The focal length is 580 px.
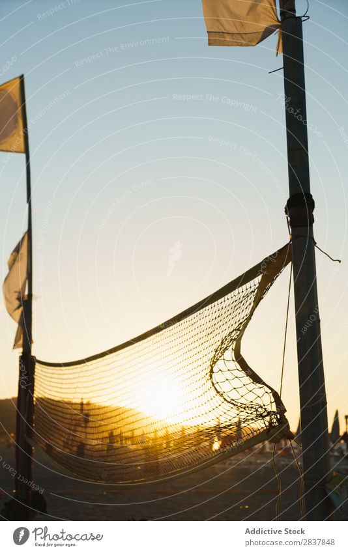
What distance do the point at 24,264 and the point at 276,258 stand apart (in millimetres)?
6183

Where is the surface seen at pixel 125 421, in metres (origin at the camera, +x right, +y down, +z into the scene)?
(-0.53, 1.59, 6.36)

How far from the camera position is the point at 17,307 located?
32.7 feet

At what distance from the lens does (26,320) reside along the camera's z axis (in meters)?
8.98

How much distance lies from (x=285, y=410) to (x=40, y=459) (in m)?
48.4

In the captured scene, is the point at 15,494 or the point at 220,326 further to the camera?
the point at 15,494

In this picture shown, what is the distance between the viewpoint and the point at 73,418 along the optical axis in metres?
7.34

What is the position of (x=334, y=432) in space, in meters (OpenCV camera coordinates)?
(20.16, 19.55, 72.88)

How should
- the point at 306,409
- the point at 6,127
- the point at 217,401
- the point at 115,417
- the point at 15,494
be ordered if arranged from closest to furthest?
the point at 306,409 → the point at 217,401 → the point at 115,417 → the point at 15,494 → the point at 6,127

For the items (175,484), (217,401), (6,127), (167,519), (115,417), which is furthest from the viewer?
(175,484)

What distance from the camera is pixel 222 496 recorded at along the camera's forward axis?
30.3m

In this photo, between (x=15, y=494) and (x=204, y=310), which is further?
(x=15, y=494)

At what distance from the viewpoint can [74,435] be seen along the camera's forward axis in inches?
279

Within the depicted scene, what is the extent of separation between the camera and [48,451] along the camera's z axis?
23.4ft

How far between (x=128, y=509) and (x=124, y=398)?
20167 mm

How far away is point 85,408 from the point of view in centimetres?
732

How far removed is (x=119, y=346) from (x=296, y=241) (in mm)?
2750

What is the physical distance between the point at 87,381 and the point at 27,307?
230 centimetres

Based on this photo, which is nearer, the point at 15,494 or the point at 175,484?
the point at 15,494

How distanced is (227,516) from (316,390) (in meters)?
19.7

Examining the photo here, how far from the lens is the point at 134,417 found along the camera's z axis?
624cm

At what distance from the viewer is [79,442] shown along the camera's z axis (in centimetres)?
692

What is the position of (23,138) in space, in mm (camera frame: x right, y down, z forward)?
(-2797, -2561, 10766)
